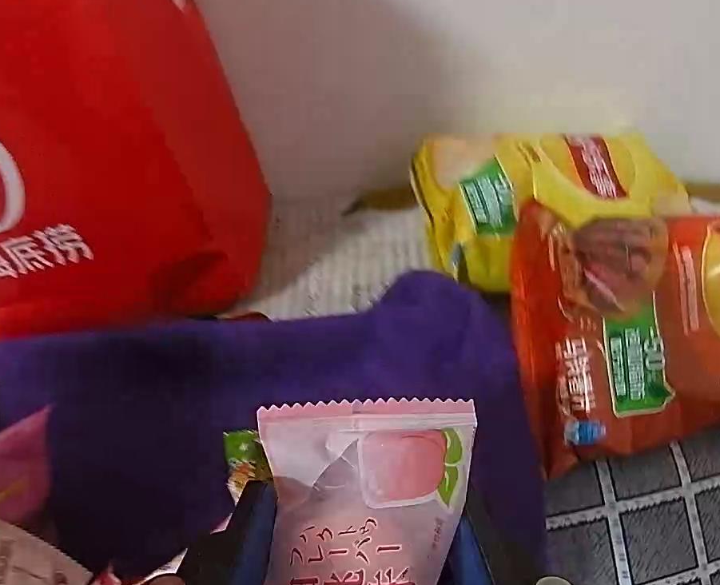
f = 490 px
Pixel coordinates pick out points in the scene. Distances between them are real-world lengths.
the point at <322, 297> to the point at <285, 138> dist: 119 mm.
real distance the point at <630, 462> to the point at <288, 121>: 284 mm.
the point at <427, 204> camera distance: 281 mm.
foreground pick, the point at <375, 451> vs the point at <285, 138>: The point at <375, 451>.
nearest to cam (the point at <630, 462>|the point at <237, 99>): The point at <630, 462>.
depth reading for the point at <288, 121>: 315 mm.
the point at <322, 297> range from camera: 290 mm.
